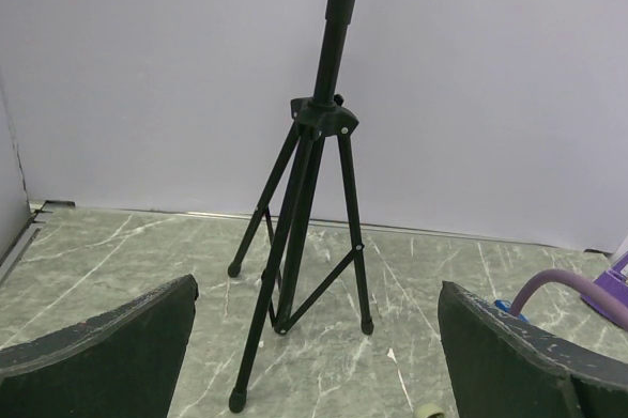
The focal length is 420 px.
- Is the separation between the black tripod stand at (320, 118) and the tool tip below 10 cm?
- No
